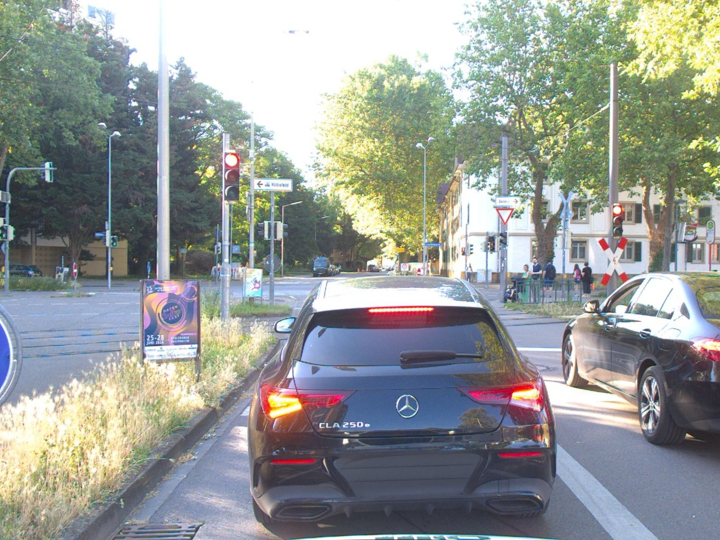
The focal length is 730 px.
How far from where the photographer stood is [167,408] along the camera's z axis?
6.25 m

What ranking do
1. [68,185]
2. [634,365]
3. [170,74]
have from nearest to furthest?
[634,365], [170,74], [68,185]

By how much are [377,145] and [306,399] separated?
190 feet

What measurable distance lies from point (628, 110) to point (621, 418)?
29.1 metres

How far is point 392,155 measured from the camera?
6089 centimetres

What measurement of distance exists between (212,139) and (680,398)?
199 ft

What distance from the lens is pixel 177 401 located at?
6.50 metres

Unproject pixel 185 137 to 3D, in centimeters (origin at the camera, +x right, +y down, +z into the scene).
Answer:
(-1434, -1034, 6036)

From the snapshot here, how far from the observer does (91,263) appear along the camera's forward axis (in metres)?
70.2

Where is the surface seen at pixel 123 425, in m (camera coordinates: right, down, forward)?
(-1.69, 1.06, 5.29)

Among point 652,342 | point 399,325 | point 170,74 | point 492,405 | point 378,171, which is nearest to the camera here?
point 492,405

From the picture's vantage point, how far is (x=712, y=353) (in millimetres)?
5445

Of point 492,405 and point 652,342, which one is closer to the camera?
point 492,405

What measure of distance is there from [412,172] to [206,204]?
58.6 ft

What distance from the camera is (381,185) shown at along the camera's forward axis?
205 feet

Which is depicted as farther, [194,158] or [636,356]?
[194,158]

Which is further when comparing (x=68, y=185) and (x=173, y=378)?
(x=68, y=185)

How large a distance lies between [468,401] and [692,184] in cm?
3724

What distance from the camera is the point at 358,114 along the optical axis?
6329 centimetres

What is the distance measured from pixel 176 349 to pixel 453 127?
37.6m

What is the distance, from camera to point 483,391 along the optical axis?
11.8 ft

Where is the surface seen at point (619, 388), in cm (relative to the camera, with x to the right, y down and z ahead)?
(297, 128, 818)

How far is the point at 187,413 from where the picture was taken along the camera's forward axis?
264 inches
